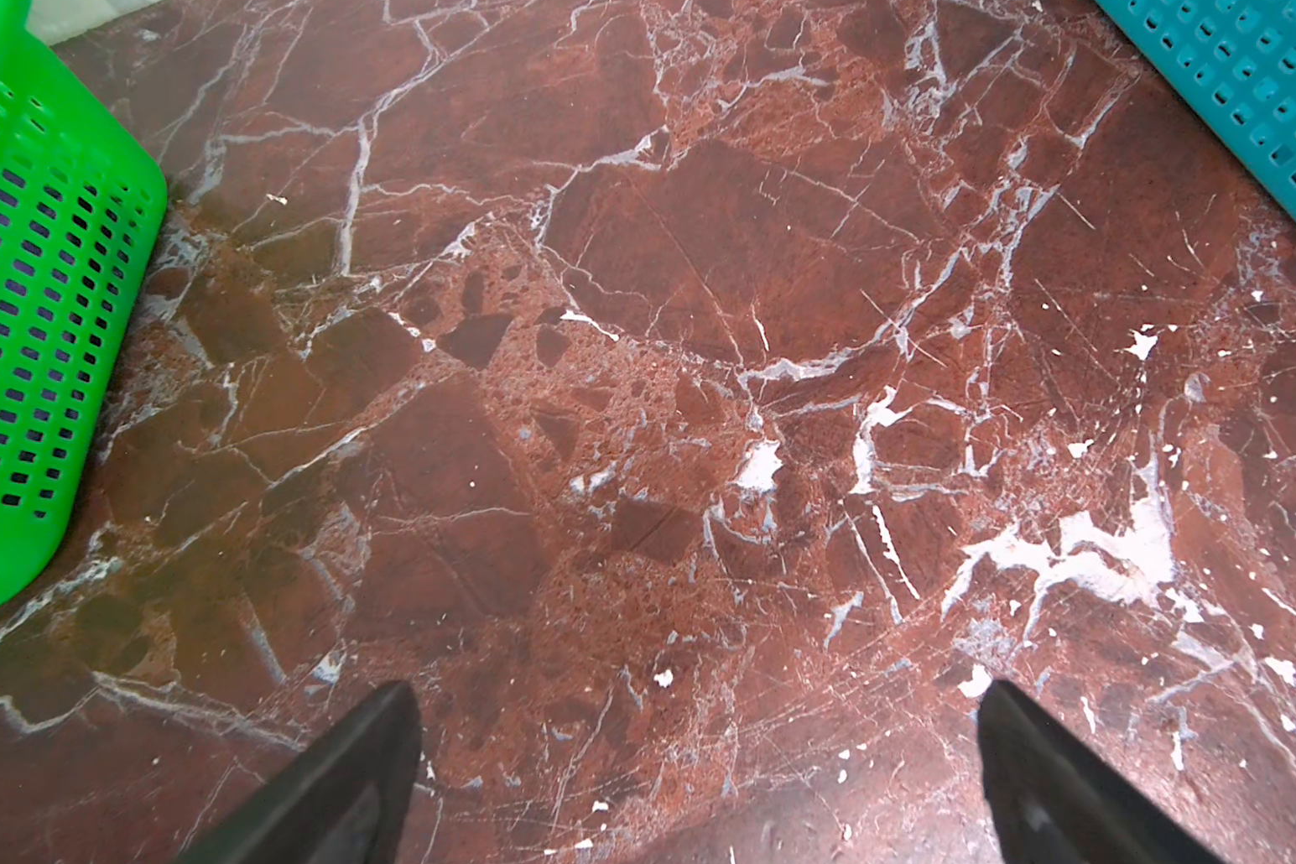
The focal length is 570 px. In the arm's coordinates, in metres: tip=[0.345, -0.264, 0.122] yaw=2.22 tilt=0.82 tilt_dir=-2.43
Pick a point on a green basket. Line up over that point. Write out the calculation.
Green basket: pixel (27, 184)
Where the gripper would land: (712, 667)
Gap right in the picture ≈ -0.241 m
Gap up in the picture ≈ 0.151 m
Picture right, in the arm's axes = (cos(yaw), sin(yaw)) = (cos(2.22), sin(2.22)) = (-0.605, 0.797)
Picture up, in the arm's axes = (-sin(yaw), cos(yaw)) = (-0.797, -0.605)
Move = gap right × picture right + gap up × picture up = -0.241 × (-0.605, 0.797) + 0.151 × (-0.797, -0.605) = (0.025, -0.283) m
New position = tip + move = (0.345, -0.264) + (0.025, -0.283) = (0.370, -0.547) m
Distance to move = √(0.025² + (-0.283)²) = 0.284 m
Lined up to begin with (within 0.02 m)? 0.284 ≥ 0.02, so no
